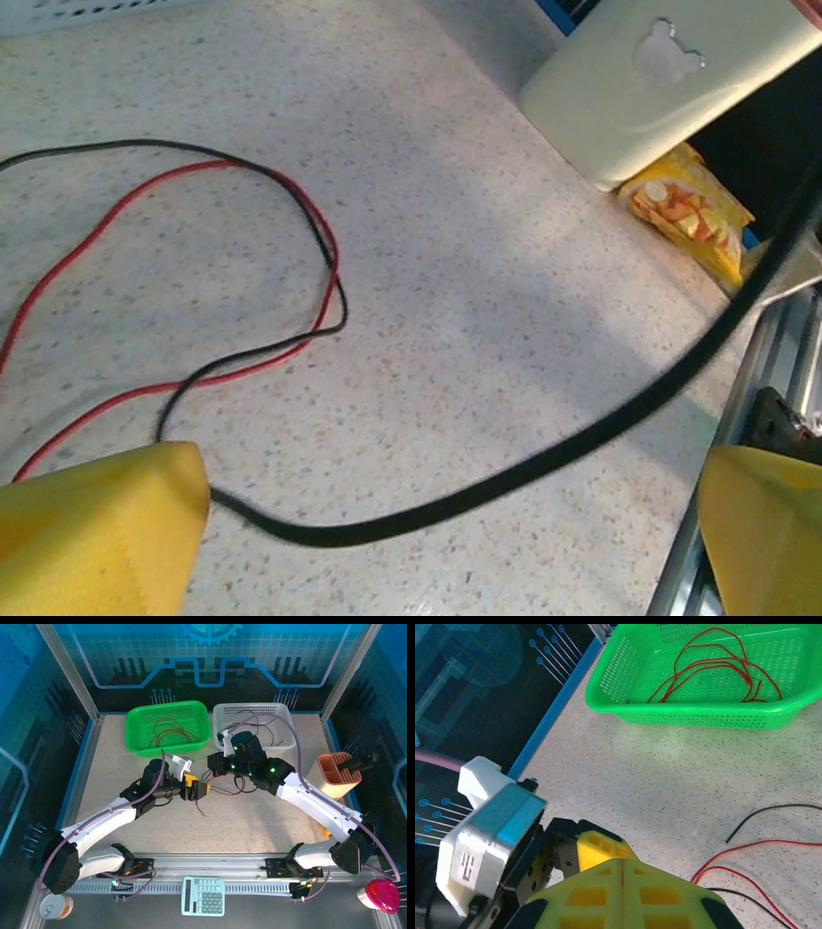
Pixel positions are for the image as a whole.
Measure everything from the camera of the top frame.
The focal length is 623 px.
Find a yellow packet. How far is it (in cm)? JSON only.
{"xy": [691, 212], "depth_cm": 52.3}
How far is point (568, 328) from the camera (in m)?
0.420
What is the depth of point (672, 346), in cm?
47.7
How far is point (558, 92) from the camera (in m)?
0.498
